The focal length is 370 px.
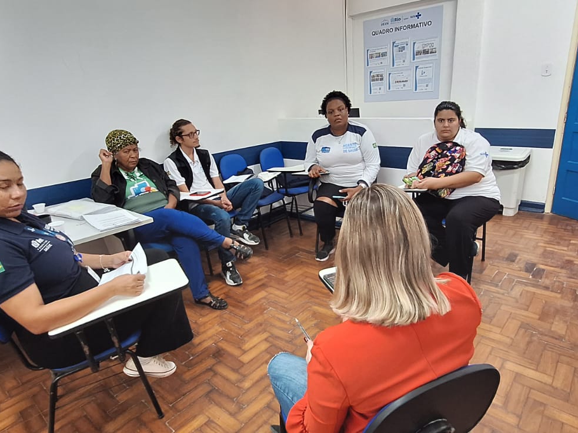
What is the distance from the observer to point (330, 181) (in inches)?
138

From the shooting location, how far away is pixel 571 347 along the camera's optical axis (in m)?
2.12

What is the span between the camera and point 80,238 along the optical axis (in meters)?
1.93

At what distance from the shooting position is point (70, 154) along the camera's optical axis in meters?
2.64

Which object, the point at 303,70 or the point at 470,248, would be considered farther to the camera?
the point at 303,70

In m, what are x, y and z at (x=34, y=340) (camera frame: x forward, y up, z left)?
(1.36, -0.47, 0.96)

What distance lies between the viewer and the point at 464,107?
4.10 meters

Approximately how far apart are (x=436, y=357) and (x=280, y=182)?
2969 mm

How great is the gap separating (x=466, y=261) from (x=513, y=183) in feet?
6.31

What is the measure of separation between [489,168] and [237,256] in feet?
6.47

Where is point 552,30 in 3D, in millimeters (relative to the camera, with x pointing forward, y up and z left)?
(3670, 1747, -2460)

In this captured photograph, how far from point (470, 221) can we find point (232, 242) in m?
1.63

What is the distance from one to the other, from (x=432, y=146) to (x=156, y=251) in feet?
6.65

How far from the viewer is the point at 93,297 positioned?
1313 mm

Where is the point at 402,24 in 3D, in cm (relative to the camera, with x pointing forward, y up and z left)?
(454, 229, -133)

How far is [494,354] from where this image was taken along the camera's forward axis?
6.83 ft

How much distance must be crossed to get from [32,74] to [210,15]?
5.34 ft

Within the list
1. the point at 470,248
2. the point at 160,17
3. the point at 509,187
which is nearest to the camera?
the point at 470,248

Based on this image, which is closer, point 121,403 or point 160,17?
point 121,403

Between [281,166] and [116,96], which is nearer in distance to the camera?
[116,96]

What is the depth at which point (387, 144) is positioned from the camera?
11.9ft

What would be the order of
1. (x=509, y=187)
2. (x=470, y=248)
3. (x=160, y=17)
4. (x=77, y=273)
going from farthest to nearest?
1. (x=509, y=187)
2. (x=160, y=17)
3. (x=470, y=248)
4. (x=77, y=273)

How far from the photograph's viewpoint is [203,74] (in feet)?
11.1
